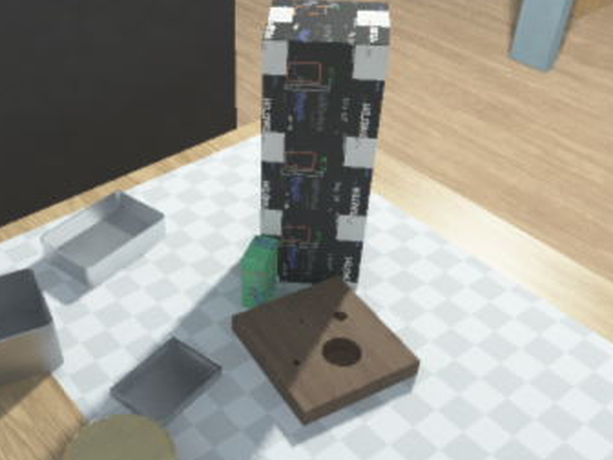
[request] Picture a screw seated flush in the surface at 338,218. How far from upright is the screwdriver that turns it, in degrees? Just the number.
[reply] 90
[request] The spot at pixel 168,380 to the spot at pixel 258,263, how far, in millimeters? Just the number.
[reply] 132
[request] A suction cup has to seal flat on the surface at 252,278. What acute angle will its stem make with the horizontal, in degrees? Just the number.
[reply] 0
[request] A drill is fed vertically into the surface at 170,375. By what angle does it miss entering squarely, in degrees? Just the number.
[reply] 0
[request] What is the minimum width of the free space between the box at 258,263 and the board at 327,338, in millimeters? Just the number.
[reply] 5
